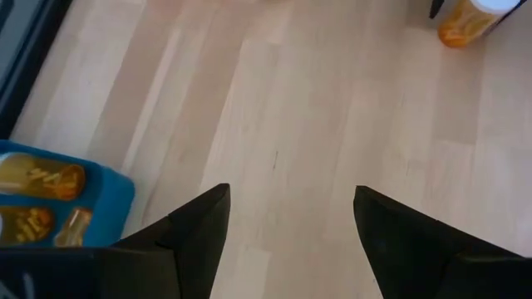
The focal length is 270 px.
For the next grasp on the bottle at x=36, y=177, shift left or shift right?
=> left
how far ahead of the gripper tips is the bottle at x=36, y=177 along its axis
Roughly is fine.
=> ~5 inches
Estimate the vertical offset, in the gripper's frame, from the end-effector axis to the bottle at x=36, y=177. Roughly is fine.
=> 2 inches down
